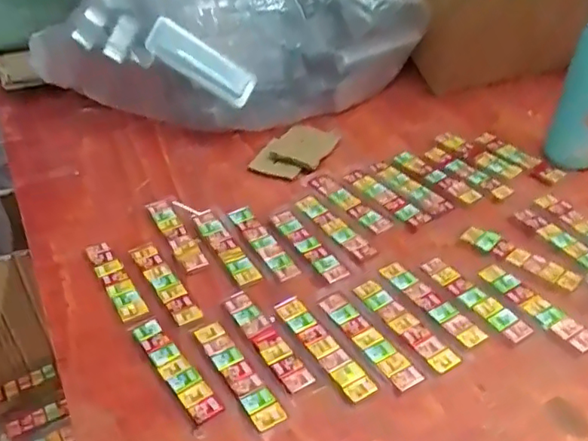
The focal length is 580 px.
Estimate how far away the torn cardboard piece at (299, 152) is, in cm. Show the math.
Edge pixels: (247, 168), (339, 135)
Physical size ≈ 12.3 cm
Size in pixels = √((339 − 247)² + (168 − 135)²) = 98 px
Depth = focal length × physical size / size in pixels = 580 × 12.3 / 98 = 72.8 cm
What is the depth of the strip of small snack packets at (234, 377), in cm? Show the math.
Edge pixels: (205, 324), (275, 426)
Physical size ≈ 10.4 cm
Size in pixels = √((275 − 205)² + (426 − 324)²) = 124 px
Depth = focal length × physical size / size in pixels = 580 × 10.4 / 124 = 48.6 cm
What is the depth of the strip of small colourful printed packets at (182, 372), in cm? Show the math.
Edge pixels: (141, 322), (211, 418)
Physical size ≈ 10.1 cm
Size in pixels = √((211 − 141)² + (418 − 322)²) = 119 px
Depth = focal length × physical size / size in pixels = 580 × 10.1 / 119 = 49.2 cm
